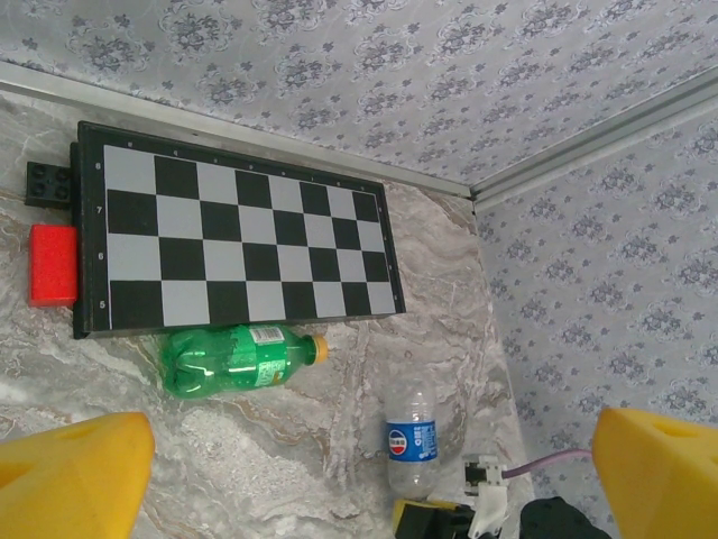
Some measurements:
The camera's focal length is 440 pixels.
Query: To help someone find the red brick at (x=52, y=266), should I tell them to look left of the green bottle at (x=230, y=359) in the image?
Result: yes
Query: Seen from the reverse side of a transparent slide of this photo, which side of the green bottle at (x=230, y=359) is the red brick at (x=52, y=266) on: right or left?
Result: right
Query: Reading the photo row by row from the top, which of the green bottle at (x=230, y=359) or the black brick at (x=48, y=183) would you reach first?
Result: the black brick
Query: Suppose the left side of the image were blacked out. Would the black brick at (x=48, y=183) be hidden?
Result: yes
